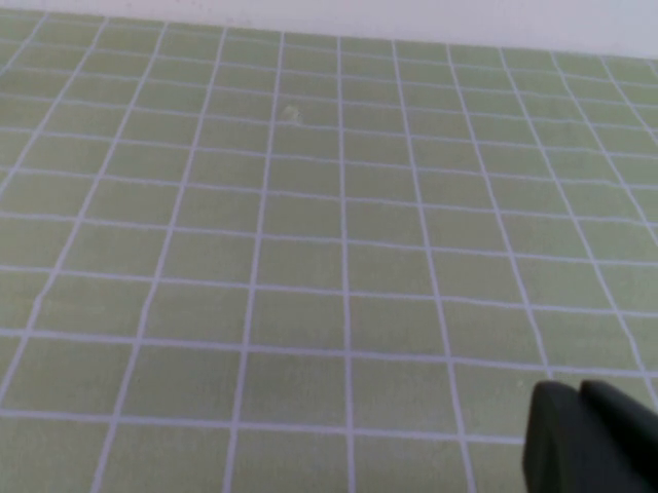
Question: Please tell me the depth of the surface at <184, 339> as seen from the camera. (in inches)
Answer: approximately 11 in

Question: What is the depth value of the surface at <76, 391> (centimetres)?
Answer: approximately 25 cm

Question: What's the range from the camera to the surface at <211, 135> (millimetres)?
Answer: approximately 387 mm

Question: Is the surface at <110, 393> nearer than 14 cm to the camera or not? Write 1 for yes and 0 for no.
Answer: 0

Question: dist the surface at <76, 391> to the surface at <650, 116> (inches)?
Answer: approximately 18 in

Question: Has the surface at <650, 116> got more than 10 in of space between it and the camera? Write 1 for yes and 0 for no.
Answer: 1

